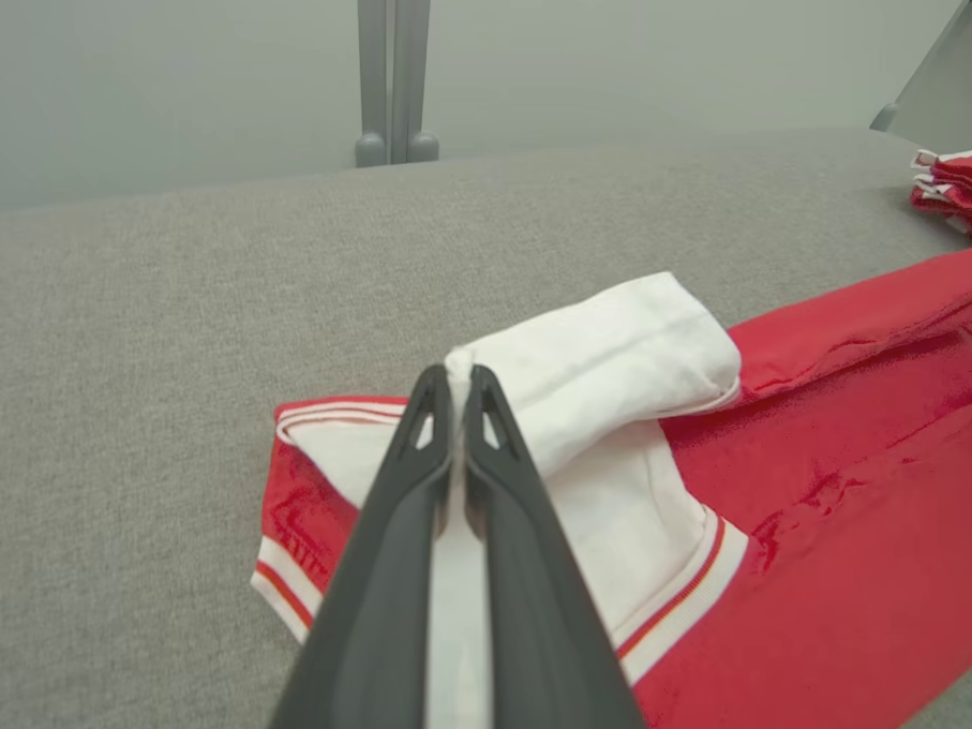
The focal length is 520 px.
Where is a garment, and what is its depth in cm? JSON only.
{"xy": [918, 505], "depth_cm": 22.7}
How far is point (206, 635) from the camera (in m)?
0.174
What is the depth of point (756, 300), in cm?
30.9
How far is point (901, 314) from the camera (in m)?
0.240
